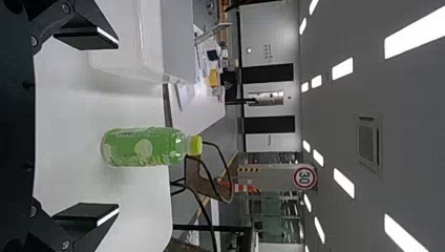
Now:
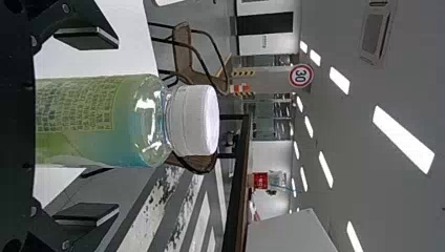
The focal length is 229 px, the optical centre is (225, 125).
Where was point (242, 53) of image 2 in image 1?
[249, 149]
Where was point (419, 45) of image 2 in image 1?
[410, 158]
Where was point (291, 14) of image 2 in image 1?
[292, 117]
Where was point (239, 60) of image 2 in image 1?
[245, 156]
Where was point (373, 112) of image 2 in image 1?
[383, 221]
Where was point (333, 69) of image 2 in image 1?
[336, 171]
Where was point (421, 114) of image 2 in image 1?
[433, 230]
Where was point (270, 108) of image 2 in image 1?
[277, 206]
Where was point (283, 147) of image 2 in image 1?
[294, 251]
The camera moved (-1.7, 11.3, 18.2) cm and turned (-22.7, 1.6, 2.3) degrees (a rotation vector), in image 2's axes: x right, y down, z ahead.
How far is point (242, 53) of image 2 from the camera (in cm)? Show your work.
Same point in image 1: (249, 149)
Lens distortion: small
Without the rotation = (249, 149) rotated by (22.7, -1.6, -2.3) degrees = (242, 55)
Parallax in y = 55 − 53 = 2 px, too small to triangulate
Depth by eye ≈ 1004.1 cm
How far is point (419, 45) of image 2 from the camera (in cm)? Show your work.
Same point in image 1: (410, 158)
Lens distortion: small
Without the rotation = (410, 158) rotated by (22.7, -1.6, -2.3) degrees = (404, 59)
Parallax in x = 404 − 419 = -15 px
Pixels from centre = 404 − 225 = 179 px
Depth = (focal length × move right − pixels from centre × move ahead) / parallax = (229 × (-1.7) − 179 × 18.2) / (-15) = (-389.3 − 3257.8) / (-15) = -3647.1 / (-15) = 243.1 cm
